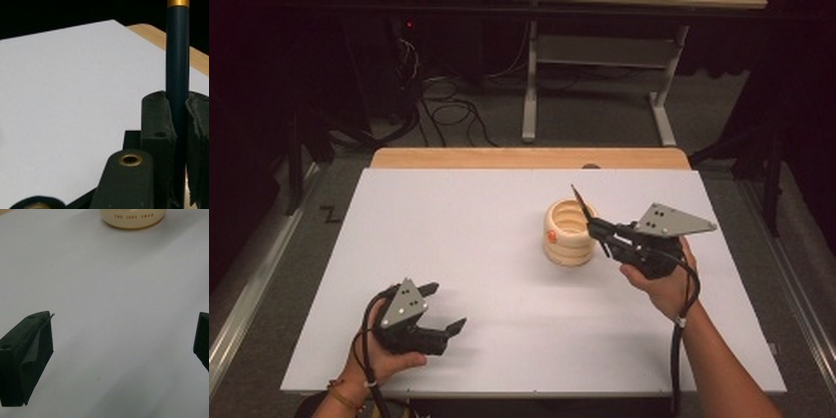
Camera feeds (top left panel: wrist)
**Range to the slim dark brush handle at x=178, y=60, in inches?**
3.8

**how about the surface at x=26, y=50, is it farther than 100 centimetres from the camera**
no

